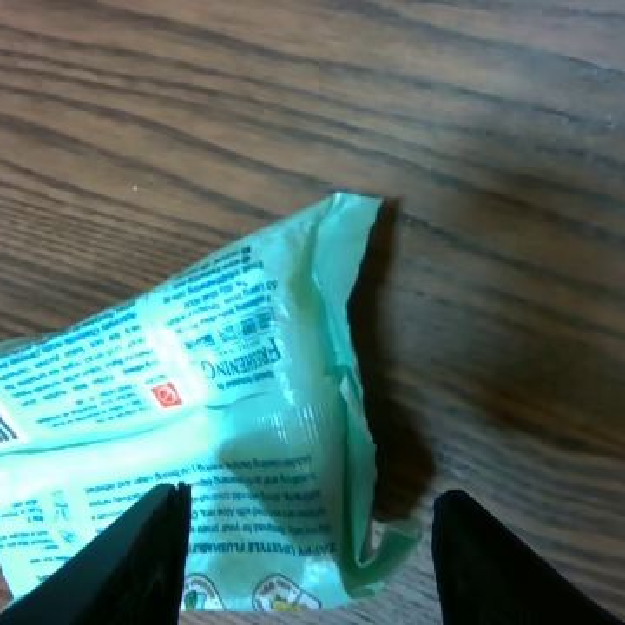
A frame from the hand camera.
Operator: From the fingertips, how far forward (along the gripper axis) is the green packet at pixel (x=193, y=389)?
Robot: About 17 mm, forward only.
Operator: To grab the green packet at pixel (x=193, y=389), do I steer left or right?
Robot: Confirmed: left.
